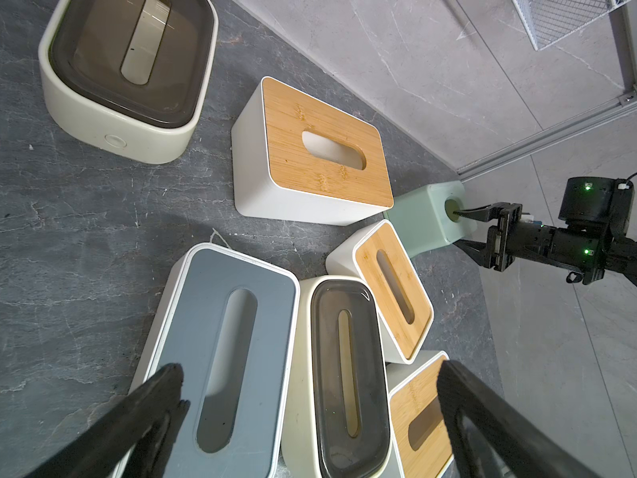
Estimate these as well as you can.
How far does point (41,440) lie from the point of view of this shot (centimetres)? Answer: 19.5
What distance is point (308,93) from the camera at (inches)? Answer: 19.1
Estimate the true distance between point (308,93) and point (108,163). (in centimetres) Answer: 34.7
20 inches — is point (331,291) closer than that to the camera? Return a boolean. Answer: True
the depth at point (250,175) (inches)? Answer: 11.9
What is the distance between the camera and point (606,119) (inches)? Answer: 26.6
